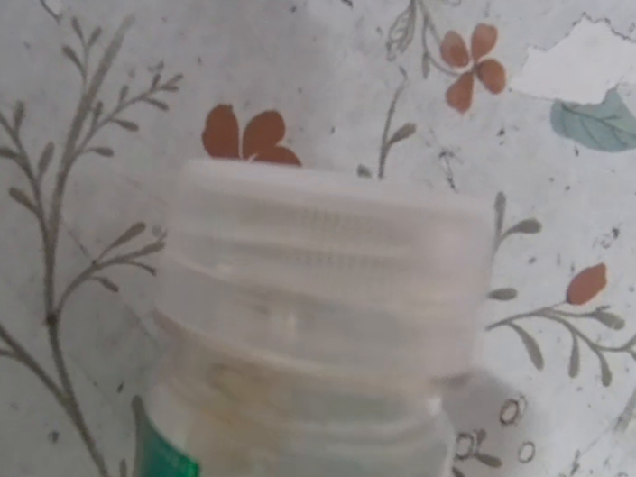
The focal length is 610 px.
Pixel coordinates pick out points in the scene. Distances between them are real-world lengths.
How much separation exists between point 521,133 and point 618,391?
0.066 metres

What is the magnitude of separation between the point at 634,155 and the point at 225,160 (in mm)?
92

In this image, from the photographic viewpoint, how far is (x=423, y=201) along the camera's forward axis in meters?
0.117

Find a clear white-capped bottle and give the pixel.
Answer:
(301, 475)

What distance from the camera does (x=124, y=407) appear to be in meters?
0.099

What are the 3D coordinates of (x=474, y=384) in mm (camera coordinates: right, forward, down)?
(31, 134, 29)

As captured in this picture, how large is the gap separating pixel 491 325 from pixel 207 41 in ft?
0.260

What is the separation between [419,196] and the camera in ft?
0.384

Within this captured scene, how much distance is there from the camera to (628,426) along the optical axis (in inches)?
6.23

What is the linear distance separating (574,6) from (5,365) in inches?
4.76

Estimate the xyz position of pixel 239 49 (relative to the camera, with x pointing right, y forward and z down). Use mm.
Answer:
(-14, 99, -28)

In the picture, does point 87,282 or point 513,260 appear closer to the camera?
point 87,282

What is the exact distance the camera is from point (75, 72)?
0.288 ft

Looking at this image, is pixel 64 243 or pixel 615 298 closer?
pixel 64 243

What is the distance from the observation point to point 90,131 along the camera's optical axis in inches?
3.54

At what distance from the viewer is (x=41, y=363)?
91 mm

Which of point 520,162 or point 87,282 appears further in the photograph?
point 520,162

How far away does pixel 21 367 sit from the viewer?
0.090m
